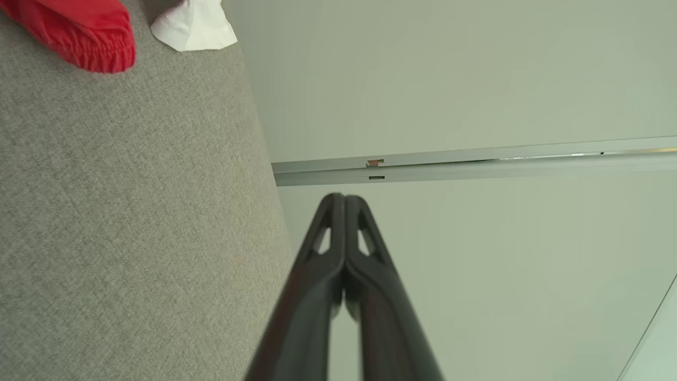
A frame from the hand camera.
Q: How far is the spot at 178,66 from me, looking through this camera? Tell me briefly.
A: Roughly 23.7 cm from the viewpoint.
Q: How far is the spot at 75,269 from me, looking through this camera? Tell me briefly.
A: Roughly 15.4 cm from the viewpoint.
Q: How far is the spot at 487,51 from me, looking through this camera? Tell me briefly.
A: Roughly 59.9 cm from the viewpoint.
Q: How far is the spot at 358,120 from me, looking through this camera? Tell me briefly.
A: Roughly 71.0 cm from the viewpoint.
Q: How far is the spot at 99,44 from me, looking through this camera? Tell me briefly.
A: Roughly 13.6 cm from the viewpoint.
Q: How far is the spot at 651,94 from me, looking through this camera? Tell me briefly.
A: Roughly 62.1 cm from the viewpoint.
